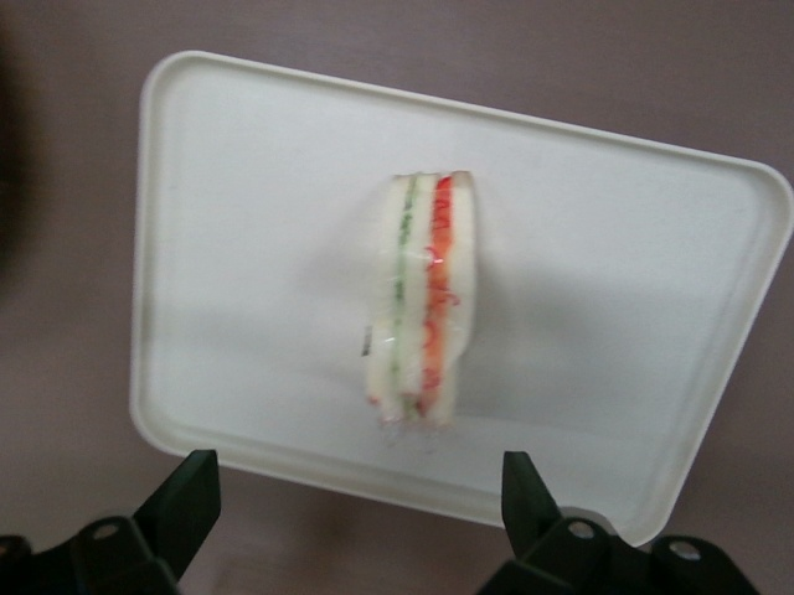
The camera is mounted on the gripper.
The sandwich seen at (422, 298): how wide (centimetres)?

5.2

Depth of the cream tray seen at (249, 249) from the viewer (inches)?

12.1

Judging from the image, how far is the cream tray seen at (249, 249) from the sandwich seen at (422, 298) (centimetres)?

13.1

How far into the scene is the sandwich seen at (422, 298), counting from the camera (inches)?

9.5

